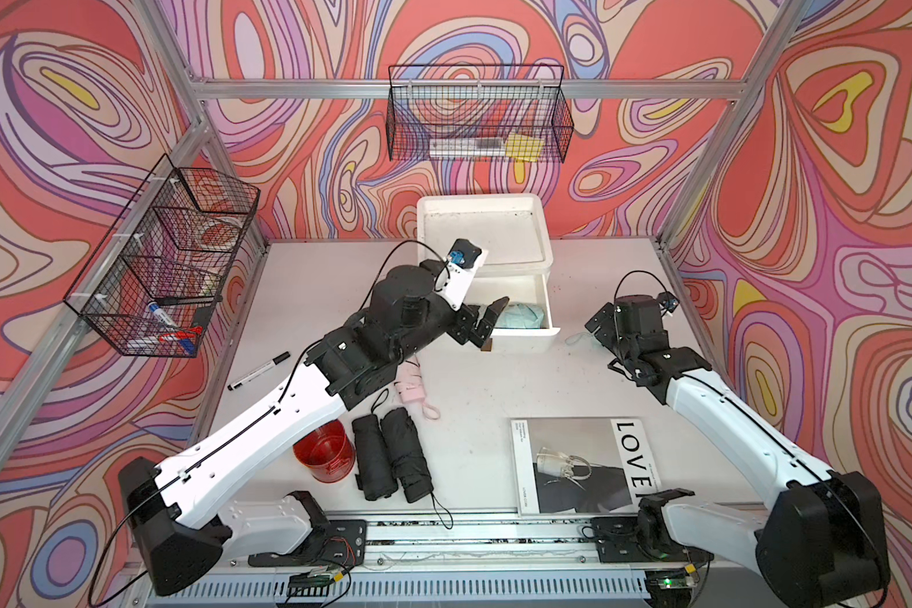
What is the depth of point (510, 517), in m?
0.787
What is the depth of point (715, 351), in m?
1.035
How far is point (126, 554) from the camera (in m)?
0.742
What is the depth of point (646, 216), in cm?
121.8
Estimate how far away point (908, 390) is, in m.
0.610
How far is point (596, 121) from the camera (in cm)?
100.1
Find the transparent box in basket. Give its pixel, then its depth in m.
(479, 146), 0.838 m
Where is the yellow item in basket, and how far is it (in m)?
(522, 146), 0.924 m
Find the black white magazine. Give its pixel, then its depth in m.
(559, 466), 0.796 m
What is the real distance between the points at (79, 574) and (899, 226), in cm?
133.1
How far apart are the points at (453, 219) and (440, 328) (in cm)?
42.6
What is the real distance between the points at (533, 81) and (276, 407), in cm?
82.0
